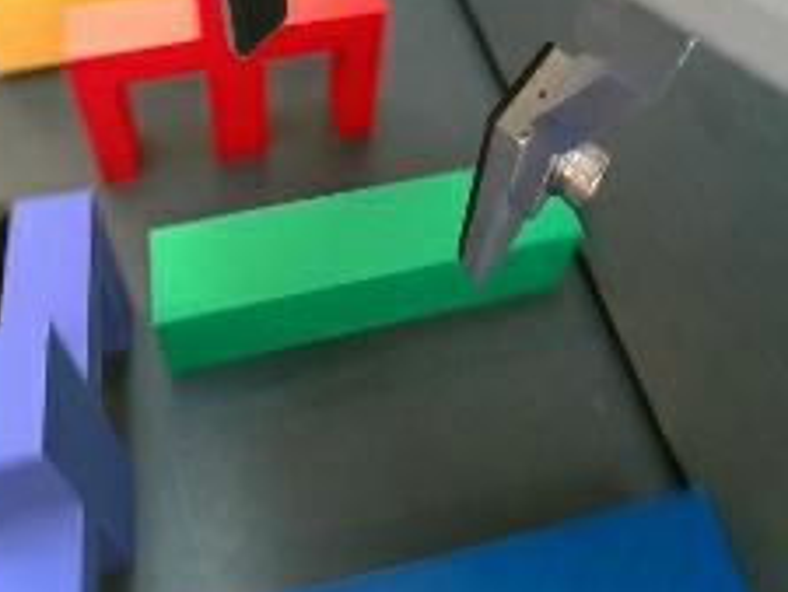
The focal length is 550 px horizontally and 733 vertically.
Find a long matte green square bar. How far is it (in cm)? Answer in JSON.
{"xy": [236, 285], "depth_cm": 23.5}
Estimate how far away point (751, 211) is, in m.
0.239
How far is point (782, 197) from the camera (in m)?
0.233
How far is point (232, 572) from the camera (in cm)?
21.9
